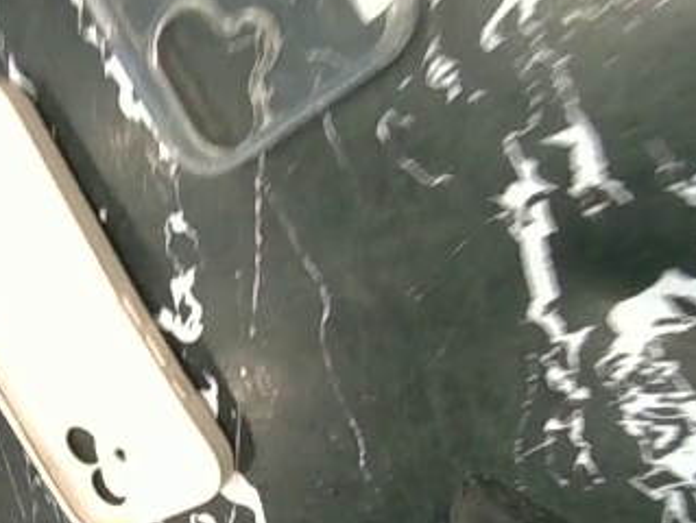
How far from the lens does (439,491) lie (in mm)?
242

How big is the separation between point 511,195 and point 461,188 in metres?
0.01

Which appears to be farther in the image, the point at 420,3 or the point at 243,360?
the point at 243,360

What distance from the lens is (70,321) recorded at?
0.903 ft

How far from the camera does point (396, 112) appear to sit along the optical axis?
22.1 centimetres

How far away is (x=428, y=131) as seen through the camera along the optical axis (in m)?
0.22

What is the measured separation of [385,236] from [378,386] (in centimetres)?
4.3

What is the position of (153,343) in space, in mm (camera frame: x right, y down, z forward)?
(-61, 25, 263)

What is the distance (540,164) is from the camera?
8.29 inches

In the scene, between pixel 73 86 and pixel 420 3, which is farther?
pixel 73 86

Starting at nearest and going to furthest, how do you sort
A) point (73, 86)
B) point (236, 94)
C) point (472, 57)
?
point (472, 57)
point (236, 94)
point (73, 86)

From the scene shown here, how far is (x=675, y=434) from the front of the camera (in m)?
0.21

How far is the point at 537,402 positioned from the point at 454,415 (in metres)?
0.02

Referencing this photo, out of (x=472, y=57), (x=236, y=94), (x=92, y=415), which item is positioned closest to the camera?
(x=472, y=57)

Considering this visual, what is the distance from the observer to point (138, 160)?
0.835 ft

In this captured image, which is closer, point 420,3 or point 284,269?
point 420,3

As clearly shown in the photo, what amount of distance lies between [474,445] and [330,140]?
90mm

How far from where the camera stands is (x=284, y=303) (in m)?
0.25

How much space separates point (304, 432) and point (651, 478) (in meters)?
0.10

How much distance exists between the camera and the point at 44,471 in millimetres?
294

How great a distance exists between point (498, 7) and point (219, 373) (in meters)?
0.13

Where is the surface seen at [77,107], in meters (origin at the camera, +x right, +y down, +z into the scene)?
(-0.082, -0.047, 0.259)

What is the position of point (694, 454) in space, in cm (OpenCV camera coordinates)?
(8.2, 4.6, 21.2)
